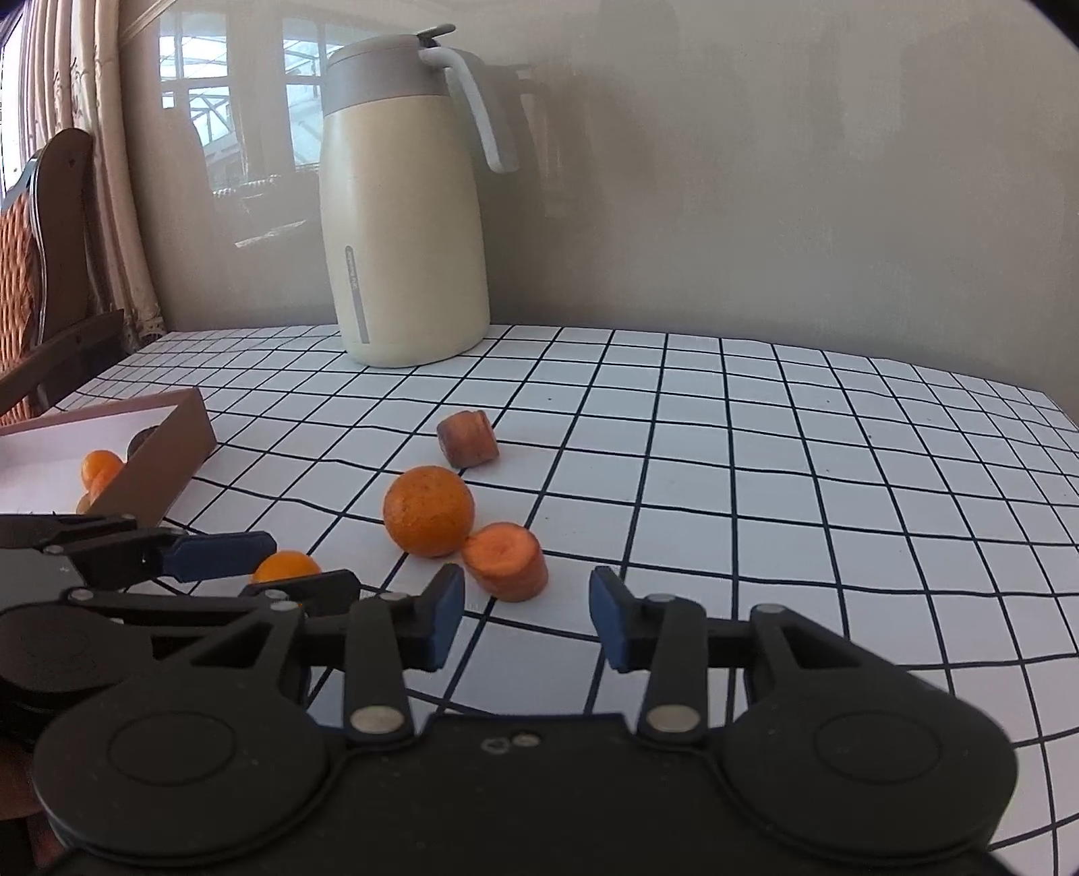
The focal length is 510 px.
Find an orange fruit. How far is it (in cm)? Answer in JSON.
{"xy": [429, 509], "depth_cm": 20.1}
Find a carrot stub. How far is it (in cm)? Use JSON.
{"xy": [504, 554], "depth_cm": 18.4}
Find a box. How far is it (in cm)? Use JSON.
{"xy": [162, 478], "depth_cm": 25.0}
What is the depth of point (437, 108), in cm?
30.5
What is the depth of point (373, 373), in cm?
39.3
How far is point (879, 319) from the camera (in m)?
0.370
